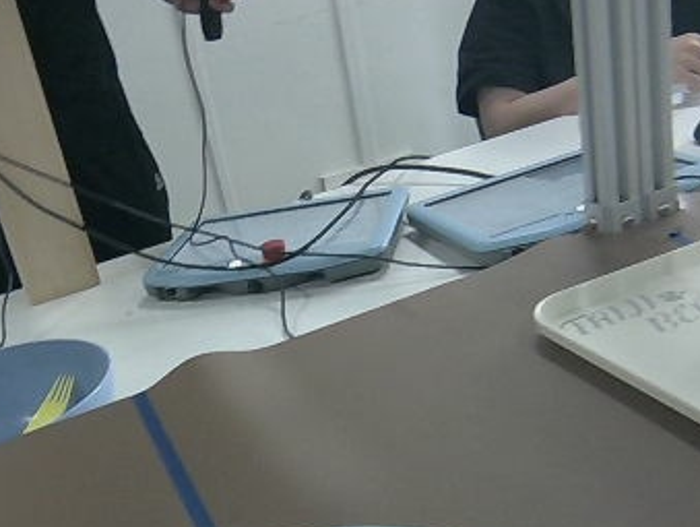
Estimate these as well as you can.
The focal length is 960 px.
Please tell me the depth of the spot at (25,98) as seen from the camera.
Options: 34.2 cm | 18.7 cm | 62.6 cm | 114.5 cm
114.5 cm
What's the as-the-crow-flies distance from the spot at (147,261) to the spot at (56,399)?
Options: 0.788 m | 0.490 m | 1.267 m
0.490 m
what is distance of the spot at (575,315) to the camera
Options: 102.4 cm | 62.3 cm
62.3 cm
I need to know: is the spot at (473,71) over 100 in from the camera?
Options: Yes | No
No
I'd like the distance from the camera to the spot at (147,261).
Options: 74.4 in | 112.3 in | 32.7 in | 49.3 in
49.3 in
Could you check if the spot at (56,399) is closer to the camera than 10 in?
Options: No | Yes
No
